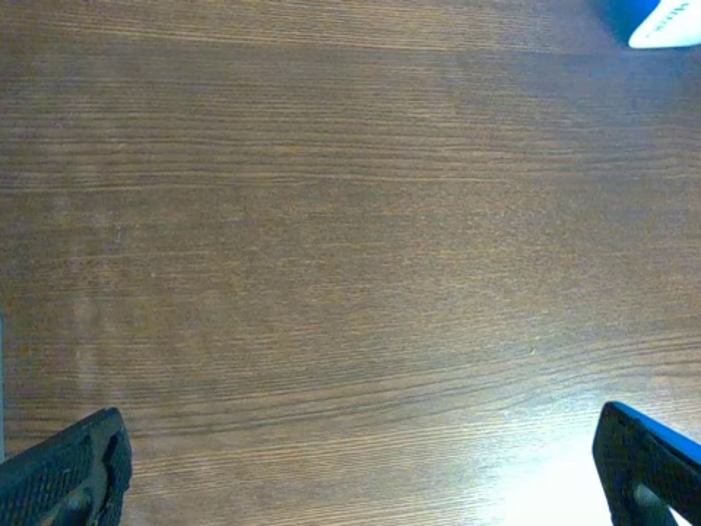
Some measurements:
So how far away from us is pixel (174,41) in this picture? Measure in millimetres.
Approximately 341 millimetres
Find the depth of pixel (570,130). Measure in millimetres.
Approximately 380 millimetres
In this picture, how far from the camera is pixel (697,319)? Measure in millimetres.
Approximately 377 millimetres
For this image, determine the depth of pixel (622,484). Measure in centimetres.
Approximately 8.0 centimetres
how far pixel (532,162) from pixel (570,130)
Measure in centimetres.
Approximately 4.6 centimetres
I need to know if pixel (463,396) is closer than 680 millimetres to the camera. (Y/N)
Y
